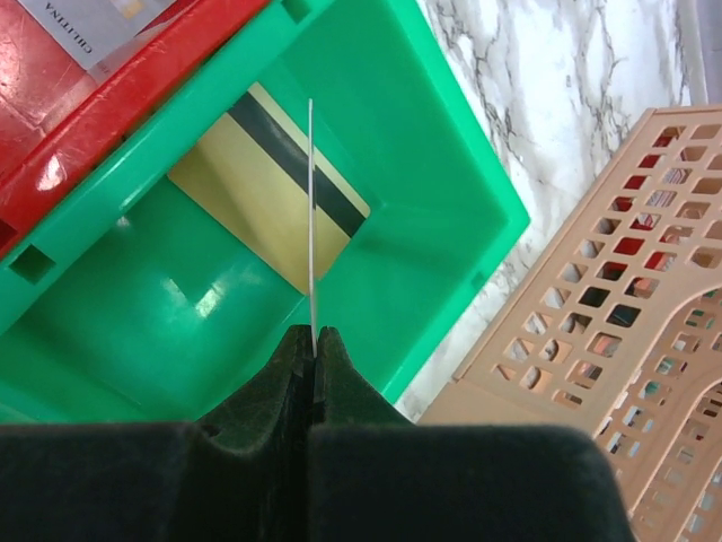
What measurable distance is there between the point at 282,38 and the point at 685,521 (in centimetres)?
38.5

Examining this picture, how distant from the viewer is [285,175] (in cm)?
21.1

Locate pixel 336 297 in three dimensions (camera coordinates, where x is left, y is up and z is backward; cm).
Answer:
(1.1, -1.2, -21.8)

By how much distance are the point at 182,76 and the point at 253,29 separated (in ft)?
0.070

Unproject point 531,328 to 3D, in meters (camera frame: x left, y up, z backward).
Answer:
(-0.109, -0.037, -0.319)

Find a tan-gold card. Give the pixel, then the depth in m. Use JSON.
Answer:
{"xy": [260, 181], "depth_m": 0.205}

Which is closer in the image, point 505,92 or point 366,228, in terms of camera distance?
point 366,228

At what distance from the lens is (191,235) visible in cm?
19.4

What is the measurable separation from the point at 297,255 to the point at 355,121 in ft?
0.214

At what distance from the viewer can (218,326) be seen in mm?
209

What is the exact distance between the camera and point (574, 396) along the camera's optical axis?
258 millimetres

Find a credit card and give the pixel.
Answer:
[310, 215]

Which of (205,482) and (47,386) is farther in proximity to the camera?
(47,386)

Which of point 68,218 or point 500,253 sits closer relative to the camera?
point 68,218

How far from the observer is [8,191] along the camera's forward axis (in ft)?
0.319

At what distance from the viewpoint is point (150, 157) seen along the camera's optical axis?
111 millimetres

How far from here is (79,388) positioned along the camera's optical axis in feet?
0.549

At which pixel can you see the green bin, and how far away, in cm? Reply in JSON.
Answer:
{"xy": [440, 169], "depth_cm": 18.5}

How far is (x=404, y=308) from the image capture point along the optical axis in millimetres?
188
